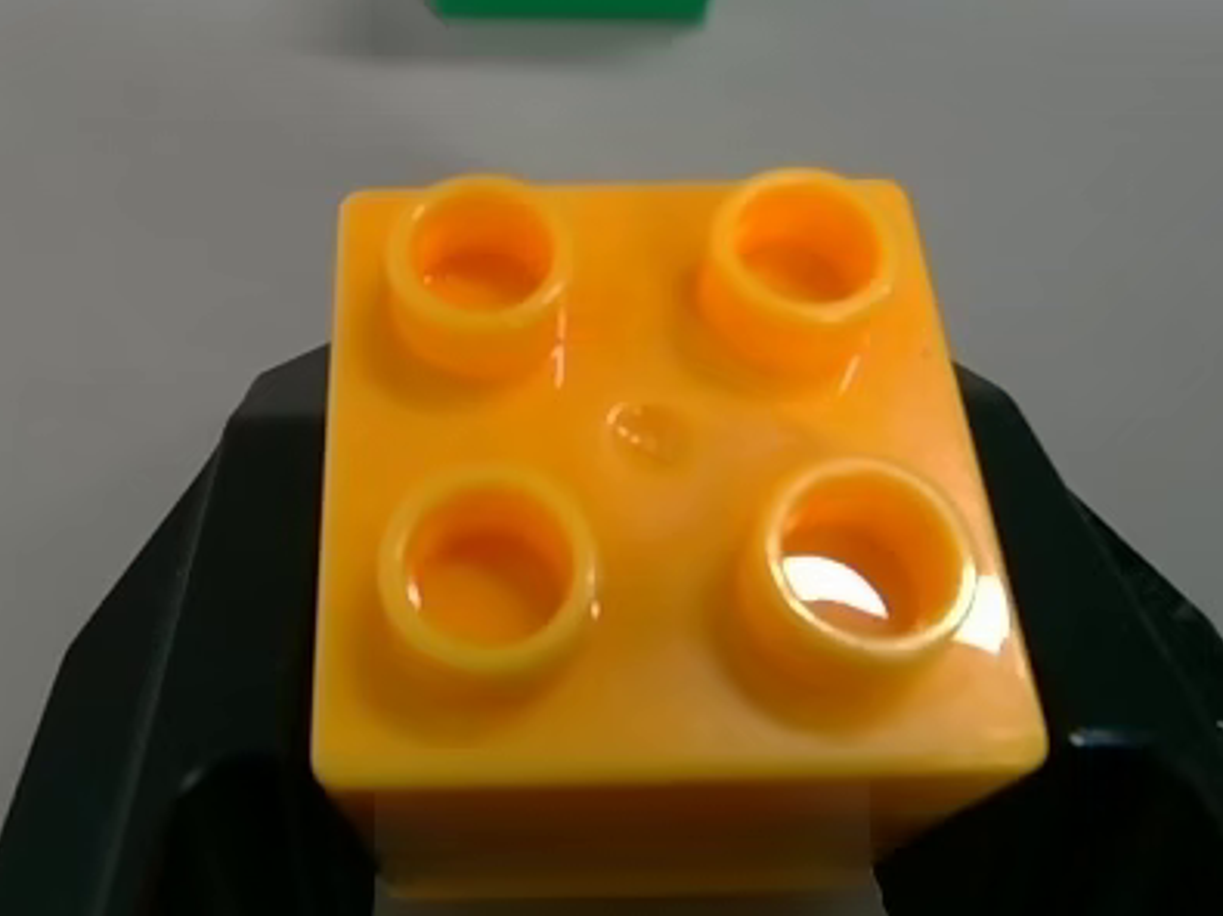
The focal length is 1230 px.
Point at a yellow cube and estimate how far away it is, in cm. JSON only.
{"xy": [670, 629], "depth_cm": 6.0}
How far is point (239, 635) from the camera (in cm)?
6.4
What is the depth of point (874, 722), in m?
0.058
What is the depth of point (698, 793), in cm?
5.8
